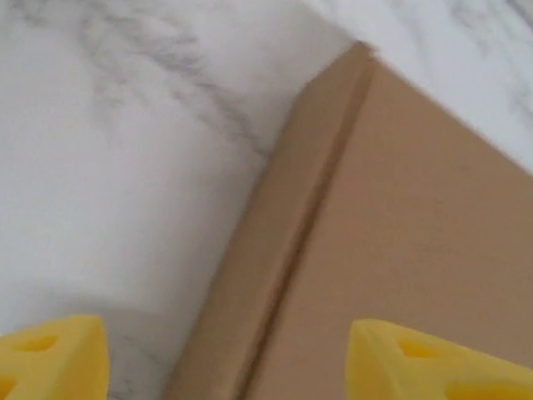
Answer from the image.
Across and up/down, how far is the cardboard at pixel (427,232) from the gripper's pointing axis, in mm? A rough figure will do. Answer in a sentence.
Move 78 millimeters right and 57 millimeters down.
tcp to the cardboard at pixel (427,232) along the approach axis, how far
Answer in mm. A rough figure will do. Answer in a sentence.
I'd say 114 millimeters.
